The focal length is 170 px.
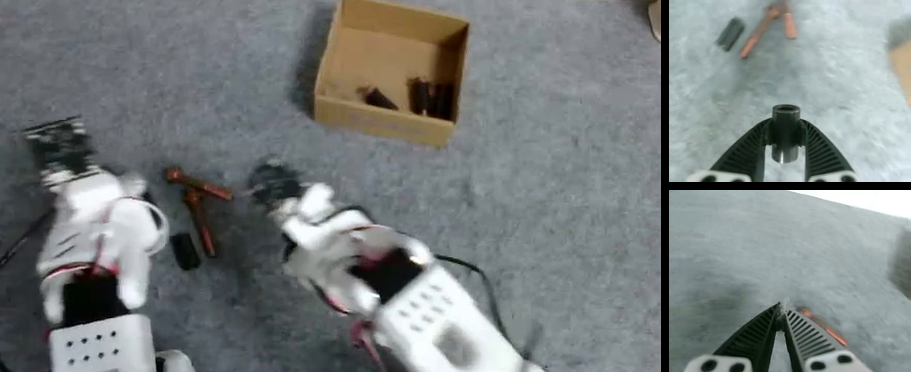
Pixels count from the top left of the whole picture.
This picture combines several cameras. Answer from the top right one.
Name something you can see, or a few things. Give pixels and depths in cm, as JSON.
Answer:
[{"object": "bolts", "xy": [760, 34], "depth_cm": 20.8}, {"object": "loose sleeve", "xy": [730, 33], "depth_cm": 19.3}, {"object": "box", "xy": [901, 64], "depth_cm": 21.8}]

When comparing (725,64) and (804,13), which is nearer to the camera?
(725,64)

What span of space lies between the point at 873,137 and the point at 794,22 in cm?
17.4

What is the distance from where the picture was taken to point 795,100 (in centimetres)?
20.3

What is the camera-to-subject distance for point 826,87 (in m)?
0.212

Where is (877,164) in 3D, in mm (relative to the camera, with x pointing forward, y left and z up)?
(207, -100, -89)

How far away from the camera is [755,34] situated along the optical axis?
0.207 meters

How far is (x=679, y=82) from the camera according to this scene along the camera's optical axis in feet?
0.611

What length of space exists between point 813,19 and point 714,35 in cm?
12.4

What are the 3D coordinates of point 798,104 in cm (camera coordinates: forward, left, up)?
(20.2, -0.4, -1.6)

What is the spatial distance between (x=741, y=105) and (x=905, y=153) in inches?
8.25

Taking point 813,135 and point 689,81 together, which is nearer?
point 813,135

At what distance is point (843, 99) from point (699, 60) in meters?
0.174

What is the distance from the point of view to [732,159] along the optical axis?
0.271 feet

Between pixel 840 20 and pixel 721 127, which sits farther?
pixel 840 20

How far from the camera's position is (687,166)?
0.174m

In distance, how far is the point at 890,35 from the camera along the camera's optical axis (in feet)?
0.786

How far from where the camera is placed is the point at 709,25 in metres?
0.201
